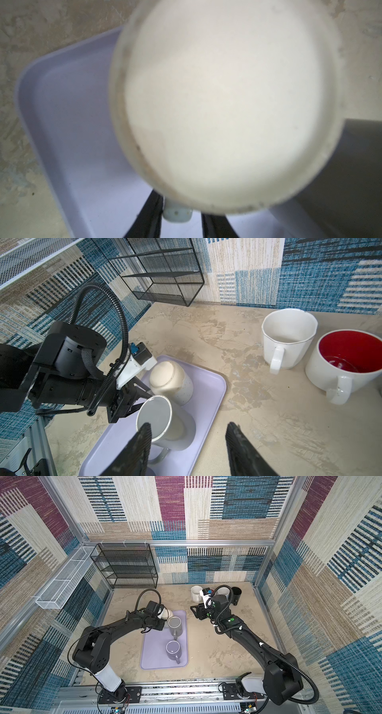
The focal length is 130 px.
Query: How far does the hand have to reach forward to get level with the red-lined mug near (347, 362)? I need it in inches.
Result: Approximately 6.6 inches.
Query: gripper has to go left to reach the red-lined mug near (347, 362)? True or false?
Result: False.
